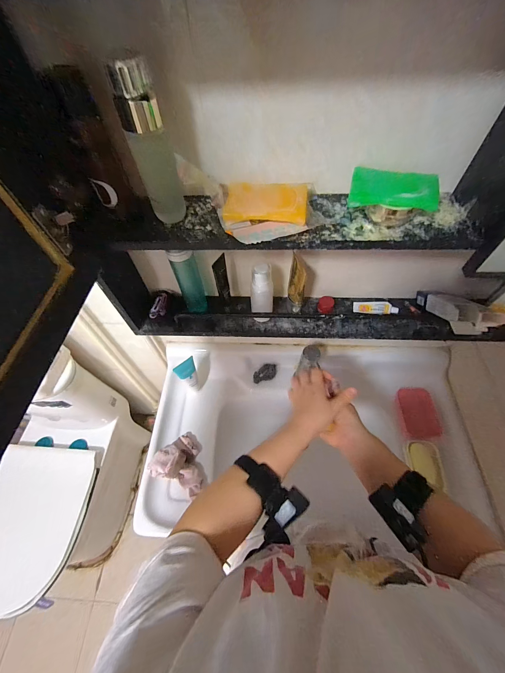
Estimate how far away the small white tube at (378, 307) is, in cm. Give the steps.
Endpoints: (352, 309), (398, 308)
True size: about 9.5 cm
Apparent size = sqrt((398 - 352)^2 + (309 - 308)^2) = 46 px
Focal length: about 270 px
Depth = focal length * true size / apparent size = 270 * 9.5 / 46 = 55.8 cm
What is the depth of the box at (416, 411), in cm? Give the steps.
Endpoints: (411, 387), (426, 440)
True size: about 15.0 cm
Apparent size = sqrt((426 - 411)^2 + (440 - 387)^2) = 55 px
Depth = focal length * true size / apparent size = 270 * 15.0 / 55 = 73.6 cm
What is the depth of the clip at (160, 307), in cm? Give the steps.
Endpoints: (161, 291), (155, 319)
True size: about 6.3 cm
Apparent size = sqrt((161 - 155)^2 + (319 - 291)^2) = 29 px
Depth = focal length * true size / apparent size = 270 * 6.3 / 29 = 58.7 cm
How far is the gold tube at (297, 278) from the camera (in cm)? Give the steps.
Endpoints: (301, 256), (292, 311)
True size: about 10.6 cm
Apparent size = sqrt((301 - 292)^2 + (311 - 256)^2) = 56 px
Depth = focal length * true size / apparent size = 270 * 10.6 / 56 = 51.1 cm
